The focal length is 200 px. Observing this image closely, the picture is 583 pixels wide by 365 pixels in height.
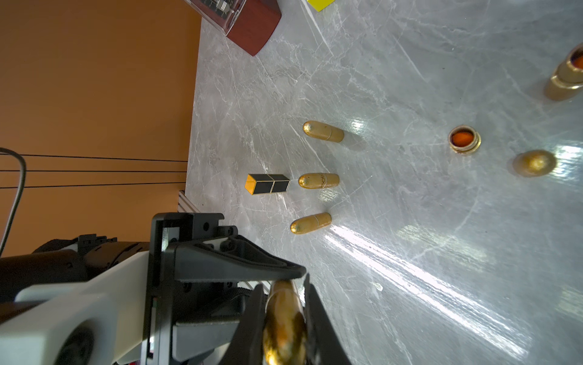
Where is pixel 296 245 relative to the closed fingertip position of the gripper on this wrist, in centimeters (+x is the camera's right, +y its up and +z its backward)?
(1.8, -5.5, -24.9)

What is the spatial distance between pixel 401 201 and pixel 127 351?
0.847 feet

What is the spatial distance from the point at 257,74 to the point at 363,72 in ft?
0.744

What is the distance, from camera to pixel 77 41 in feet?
1.547

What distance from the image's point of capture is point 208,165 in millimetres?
568

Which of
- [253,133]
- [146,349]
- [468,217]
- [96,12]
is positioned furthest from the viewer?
[96,12]

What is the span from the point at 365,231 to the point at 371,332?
0.386ft

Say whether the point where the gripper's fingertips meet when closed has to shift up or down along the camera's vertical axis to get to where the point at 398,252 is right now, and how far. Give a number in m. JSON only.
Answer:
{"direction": "down", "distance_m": 0.029}

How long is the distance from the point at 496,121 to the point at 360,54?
0.160m

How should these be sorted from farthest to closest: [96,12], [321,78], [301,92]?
[96,12] > [301,92] > [321,78]

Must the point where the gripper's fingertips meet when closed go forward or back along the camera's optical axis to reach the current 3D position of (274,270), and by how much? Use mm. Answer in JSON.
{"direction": "forward", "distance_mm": 34}

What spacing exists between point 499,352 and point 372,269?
11.5 cm

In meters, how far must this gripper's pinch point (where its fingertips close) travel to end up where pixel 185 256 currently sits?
0.074

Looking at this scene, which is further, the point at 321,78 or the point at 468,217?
the point at 321,78

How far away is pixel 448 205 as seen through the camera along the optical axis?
7.93 inches

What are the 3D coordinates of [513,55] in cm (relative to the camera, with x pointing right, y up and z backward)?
(19.2, 9.6, -17.1)

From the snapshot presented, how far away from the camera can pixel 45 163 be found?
0.489 meters

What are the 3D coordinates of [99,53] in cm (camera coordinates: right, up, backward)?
(-45.6, 28.5, -50.0)

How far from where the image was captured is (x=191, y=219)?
0.164 meters

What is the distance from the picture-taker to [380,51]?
246 millimetres

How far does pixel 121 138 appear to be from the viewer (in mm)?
570

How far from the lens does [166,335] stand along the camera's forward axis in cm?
12.5

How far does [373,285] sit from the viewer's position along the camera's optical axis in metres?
0.254

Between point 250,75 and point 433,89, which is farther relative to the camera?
point 250,75

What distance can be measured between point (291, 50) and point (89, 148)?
570 mm

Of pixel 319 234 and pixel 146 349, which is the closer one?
pixel 146 349

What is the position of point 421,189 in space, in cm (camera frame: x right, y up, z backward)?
(14.5, -1.1, -21.7)
